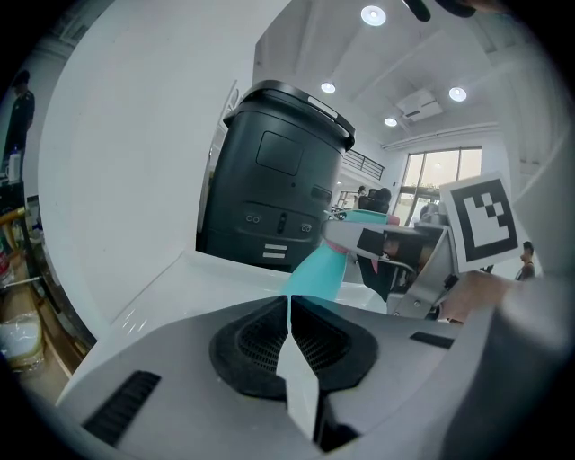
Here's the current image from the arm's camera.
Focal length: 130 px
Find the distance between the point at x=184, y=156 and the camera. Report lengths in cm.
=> 16.6 cm
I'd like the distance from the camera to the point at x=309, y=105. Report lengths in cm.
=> 36.2 cm
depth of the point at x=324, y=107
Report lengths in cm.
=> 37.1 cm
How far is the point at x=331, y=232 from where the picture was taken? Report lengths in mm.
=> 138 mm
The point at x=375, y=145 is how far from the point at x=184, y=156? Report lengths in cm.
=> 726.4 cm
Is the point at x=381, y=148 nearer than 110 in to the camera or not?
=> Nope
